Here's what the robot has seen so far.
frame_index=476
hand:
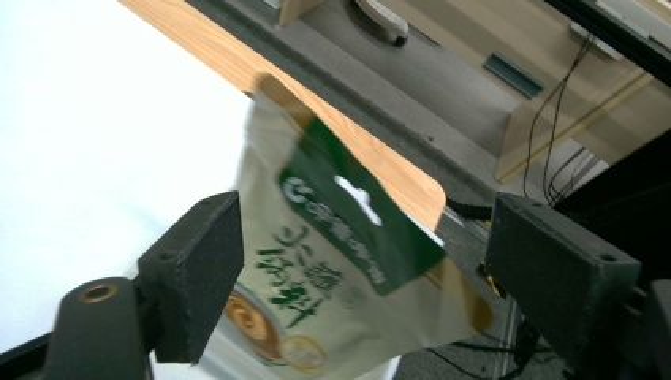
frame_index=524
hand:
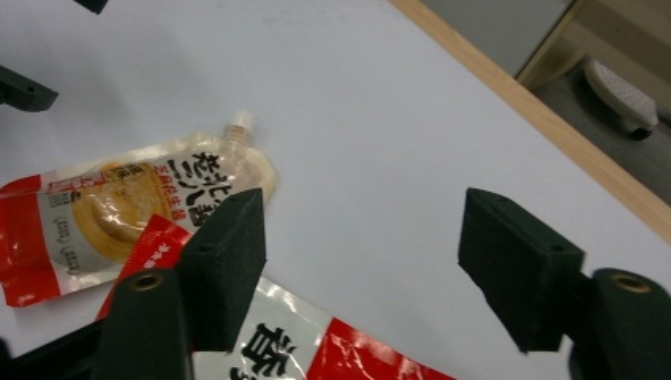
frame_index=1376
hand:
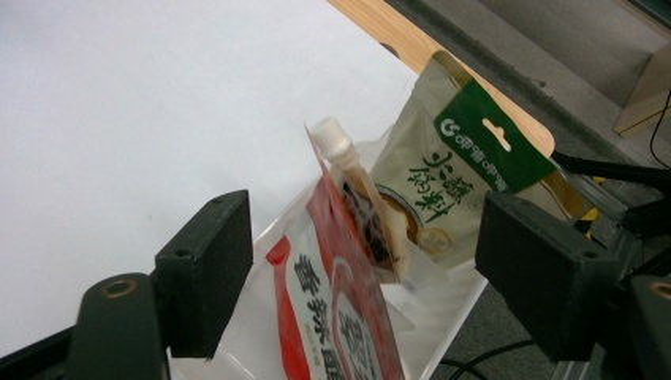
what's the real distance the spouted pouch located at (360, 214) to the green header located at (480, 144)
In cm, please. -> 9.1 cm.
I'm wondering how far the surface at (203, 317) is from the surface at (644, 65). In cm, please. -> 205.9 cm.
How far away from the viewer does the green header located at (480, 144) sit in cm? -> 22.5 cm.
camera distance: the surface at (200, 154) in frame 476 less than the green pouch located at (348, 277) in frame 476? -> No.
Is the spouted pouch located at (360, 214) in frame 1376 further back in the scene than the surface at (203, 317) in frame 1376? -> Yes.
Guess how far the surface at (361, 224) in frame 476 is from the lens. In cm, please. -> 14.3 cm.
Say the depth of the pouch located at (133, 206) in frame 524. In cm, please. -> 20.7 cm.
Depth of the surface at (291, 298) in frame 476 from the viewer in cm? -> 18.7 cm.
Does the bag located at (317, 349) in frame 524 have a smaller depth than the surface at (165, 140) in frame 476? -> Yes.
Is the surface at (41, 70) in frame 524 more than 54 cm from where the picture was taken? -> No.
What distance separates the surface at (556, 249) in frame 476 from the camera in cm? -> 7.2 cm.
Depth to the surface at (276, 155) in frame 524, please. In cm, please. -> 27.5 cm.
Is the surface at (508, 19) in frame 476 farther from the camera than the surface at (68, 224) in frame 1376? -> Yes.
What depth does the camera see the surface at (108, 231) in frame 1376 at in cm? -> 29.2 cm.
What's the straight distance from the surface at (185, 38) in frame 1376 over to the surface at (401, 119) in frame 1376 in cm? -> 26.9 cm.
